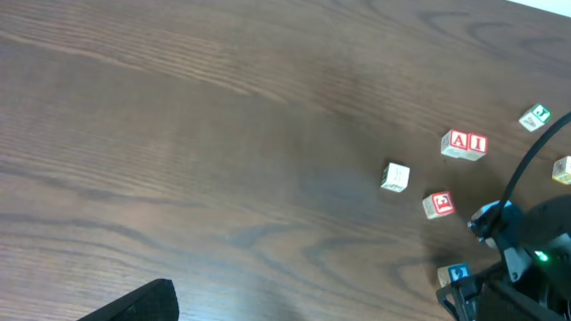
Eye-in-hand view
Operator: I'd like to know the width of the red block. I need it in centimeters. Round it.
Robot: about 4cm
